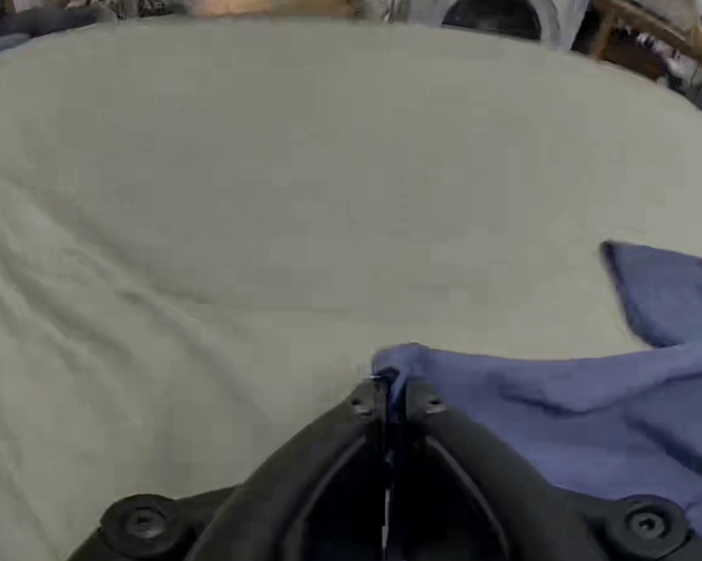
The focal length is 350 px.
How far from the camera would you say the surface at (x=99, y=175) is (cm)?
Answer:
27.5 cm
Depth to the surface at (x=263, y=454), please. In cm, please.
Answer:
17.1 cm
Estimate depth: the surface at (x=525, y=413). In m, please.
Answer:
0.160 m
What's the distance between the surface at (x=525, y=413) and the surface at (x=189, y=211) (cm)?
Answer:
27.0 cm
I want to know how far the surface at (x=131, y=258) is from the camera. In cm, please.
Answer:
22.8 cm
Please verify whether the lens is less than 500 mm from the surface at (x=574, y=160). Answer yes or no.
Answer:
Yes
